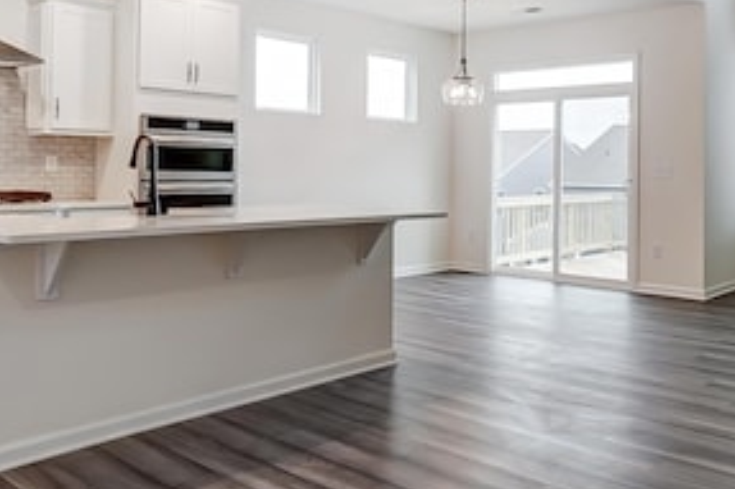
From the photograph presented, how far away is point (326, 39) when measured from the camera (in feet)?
24.3

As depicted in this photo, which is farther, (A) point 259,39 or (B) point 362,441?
(A) point 259,39

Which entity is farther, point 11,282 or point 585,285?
point 585,285

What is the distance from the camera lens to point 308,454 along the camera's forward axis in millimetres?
3273

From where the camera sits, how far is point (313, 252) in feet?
14.1

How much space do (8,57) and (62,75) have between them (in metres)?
0.40

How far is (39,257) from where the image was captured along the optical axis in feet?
10.8

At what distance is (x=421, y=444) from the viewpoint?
331 centimetres

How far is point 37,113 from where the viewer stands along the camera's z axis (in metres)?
5.65

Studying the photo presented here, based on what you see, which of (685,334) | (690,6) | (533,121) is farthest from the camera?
(533,121)

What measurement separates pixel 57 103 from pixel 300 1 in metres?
2.58

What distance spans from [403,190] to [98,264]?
5058 millimetres

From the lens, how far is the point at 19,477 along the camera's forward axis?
320 cm

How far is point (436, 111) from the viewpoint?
8538 millimetres

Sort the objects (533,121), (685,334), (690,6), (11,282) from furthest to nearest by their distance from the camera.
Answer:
1. (533,121)
2. (690,6)
3. (685,334)
4. (11,282)

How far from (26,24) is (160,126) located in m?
1.12

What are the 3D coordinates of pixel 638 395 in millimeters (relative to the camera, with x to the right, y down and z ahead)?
(1451, 797, 3849)

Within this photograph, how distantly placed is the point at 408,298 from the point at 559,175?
2.22m

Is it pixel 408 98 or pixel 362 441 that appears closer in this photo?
pixel 362 441

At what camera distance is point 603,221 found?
319 inches

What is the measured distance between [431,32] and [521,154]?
5.72 feet

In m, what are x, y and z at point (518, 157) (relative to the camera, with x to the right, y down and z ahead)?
(1.73, -0.99, 8.19)

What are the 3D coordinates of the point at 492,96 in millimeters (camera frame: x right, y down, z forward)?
(1445, -1683, 8219)
